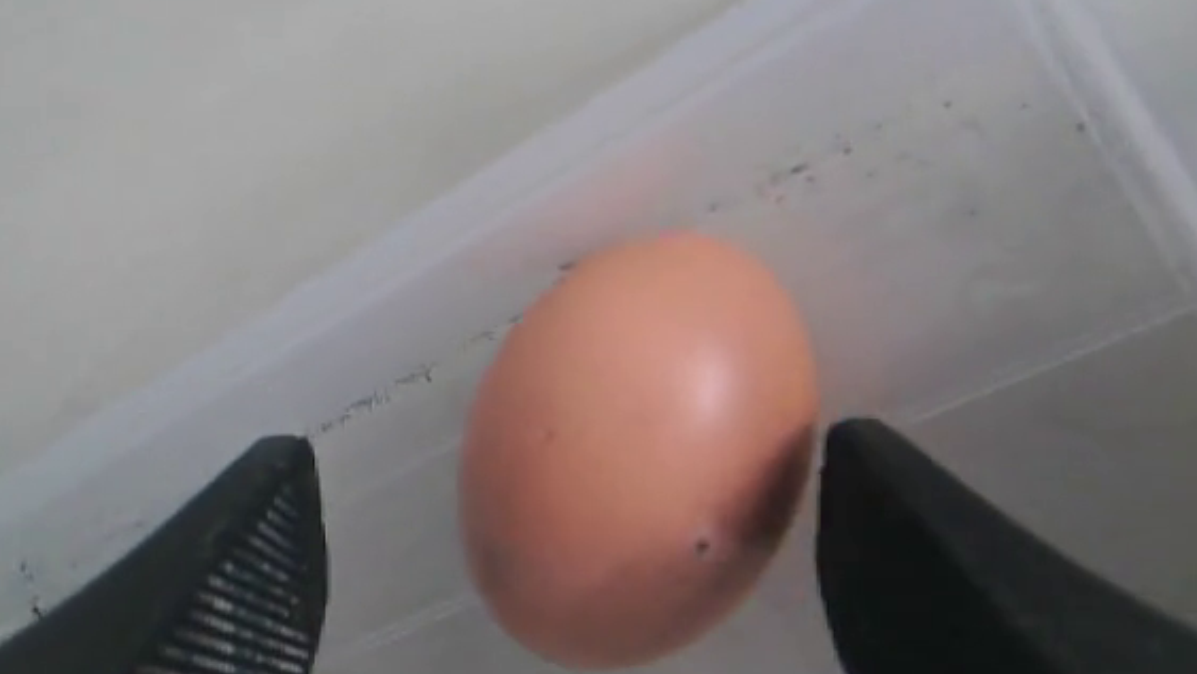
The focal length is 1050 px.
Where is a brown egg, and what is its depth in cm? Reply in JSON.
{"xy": [638, 441], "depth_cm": 11.1}
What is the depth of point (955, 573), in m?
0.085
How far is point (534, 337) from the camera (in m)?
0.120
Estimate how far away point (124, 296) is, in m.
0.210
